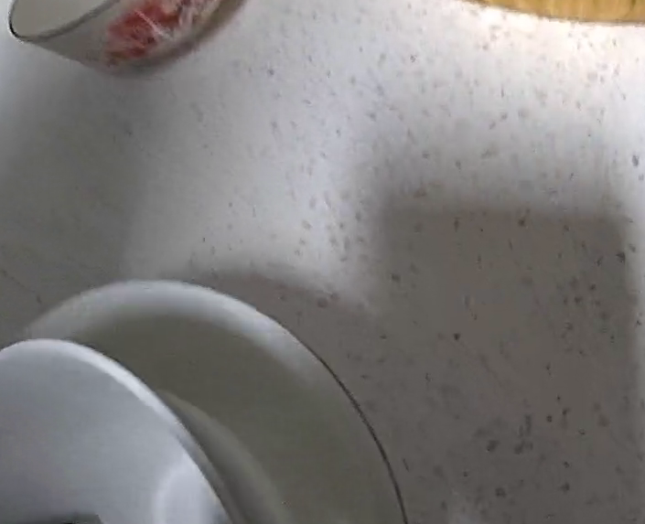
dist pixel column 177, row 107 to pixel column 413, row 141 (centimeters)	11.0
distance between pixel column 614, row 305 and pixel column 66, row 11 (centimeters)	28.1
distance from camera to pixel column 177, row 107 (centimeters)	24.7
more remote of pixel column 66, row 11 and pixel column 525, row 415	pixel column 66, row 11
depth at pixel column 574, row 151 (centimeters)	18.3
